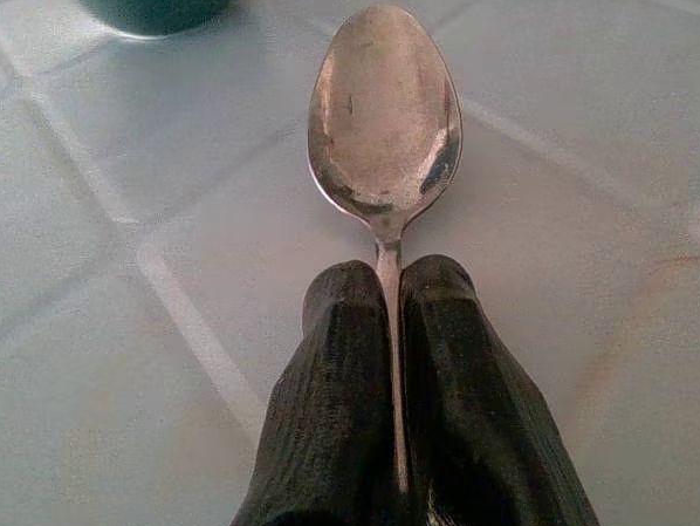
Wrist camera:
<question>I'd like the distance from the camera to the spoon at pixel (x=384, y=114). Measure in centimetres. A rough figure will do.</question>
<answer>12 cm</answer>
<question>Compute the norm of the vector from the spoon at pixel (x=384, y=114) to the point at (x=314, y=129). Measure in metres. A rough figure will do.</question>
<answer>0.02 m</answer>
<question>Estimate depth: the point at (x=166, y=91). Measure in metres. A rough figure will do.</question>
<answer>0.17 m</answer>
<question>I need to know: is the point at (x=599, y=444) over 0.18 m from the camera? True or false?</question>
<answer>False</answer>
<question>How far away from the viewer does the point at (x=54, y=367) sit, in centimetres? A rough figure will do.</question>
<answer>11 cm</answer>
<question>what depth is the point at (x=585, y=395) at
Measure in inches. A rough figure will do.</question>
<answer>4 in</answer>
